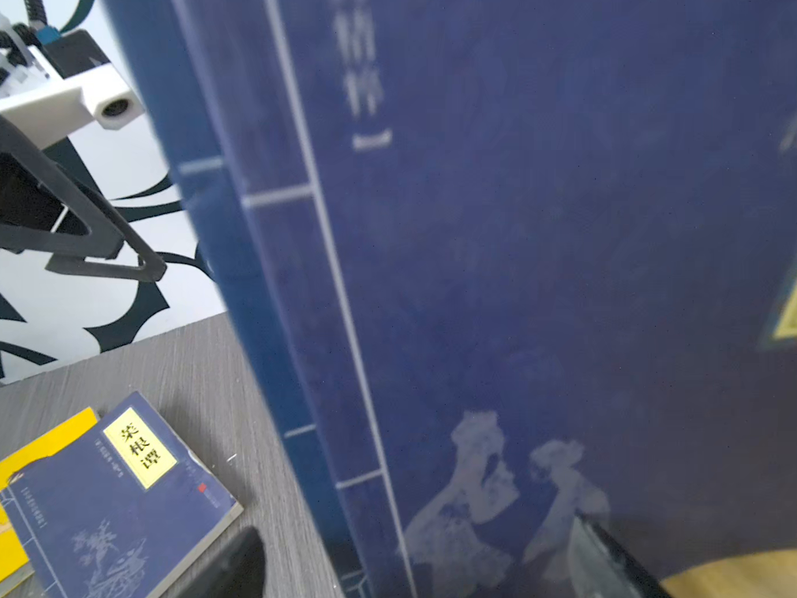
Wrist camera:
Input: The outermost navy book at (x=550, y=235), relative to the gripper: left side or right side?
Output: right
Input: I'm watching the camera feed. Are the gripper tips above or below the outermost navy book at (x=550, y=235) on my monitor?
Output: below
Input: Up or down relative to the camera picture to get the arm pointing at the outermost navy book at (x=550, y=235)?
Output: up
